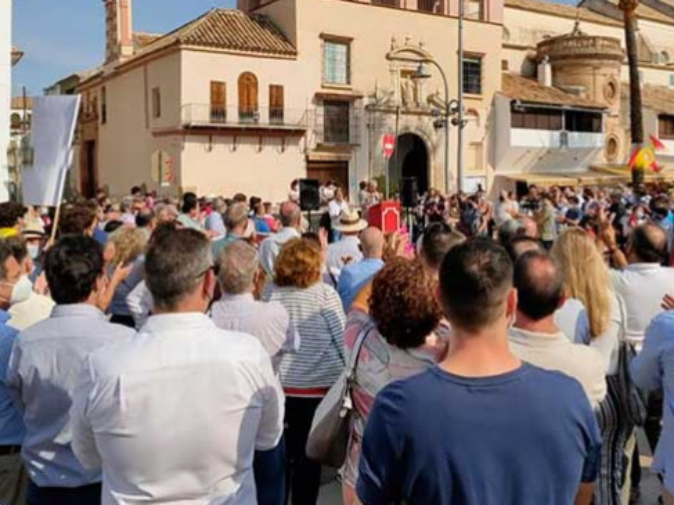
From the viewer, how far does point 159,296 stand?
2801 millimetres

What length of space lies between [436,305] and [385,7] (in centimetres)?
3631

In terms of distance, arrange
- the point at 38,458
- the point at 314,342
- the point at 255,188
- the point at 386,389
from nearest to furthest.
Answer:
the point at 386,389 → the point at 38,458 → the point at 314,342 → the point at 255,188

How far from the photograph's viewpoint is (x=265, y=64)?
111 feet

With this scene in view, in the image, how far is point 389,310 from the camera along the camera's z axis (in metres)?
2.93

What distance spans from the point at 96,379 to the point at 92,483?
916 millimetres

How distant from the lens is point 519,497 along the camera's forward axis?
2.19 meters

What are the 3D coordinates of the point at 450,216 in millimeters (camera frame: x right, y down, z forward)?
(3100, -983, 21166)

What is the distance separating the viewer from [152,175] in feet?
112

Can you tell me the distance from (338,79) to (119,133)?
37.1 ft

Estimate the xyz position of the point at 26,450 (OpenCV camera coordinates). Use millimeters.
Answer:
(-1351, 863, 3424)

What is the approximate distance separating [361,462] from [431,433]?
244 millimetres

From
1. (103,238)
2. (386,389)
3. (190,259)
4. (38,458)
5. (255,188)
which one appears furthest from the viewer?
(255,188)

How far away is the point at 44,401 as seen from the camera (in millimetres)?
3341

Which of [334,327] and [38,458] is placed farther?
[334,327]

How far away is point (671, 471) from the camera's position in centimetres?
344

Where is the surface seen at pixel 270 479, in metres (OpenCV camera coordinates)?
(-0.28, 0.97, 3.35)

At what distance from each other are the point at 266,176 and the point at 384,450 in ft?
106

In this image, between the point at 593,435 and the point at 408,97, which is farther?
the point at 408,97

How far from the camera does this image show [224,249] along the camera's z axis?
4427 mm

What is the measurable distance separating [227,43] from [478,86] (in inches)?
549

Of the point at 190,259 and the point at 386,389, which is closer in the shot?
the point at 386,389

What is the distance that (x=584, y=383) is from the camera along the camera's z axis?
297 cm
